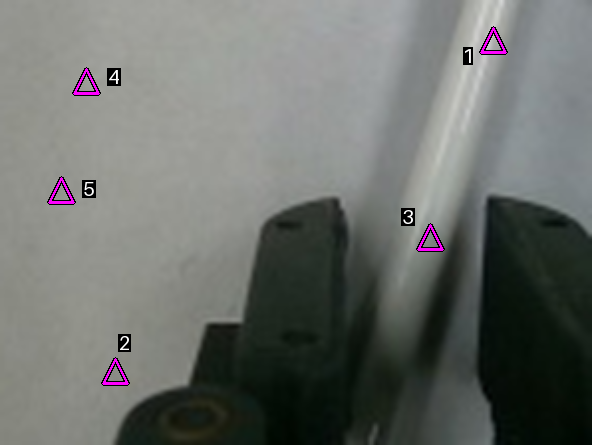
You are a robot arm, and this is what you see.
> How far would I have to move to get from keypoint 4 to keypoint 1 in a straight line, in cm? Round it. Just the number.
5
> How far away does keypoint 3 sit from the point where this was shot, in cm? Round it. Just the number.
11
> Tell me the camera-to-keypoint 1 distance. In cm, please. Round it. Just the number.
11
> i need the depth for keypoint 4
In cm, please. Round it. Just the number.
11
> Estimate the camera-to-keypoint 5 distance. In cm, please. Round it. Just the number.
11
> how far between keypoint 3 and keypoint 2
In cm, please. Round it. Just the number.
4
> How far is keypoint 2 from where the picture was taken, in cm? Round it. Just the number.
11
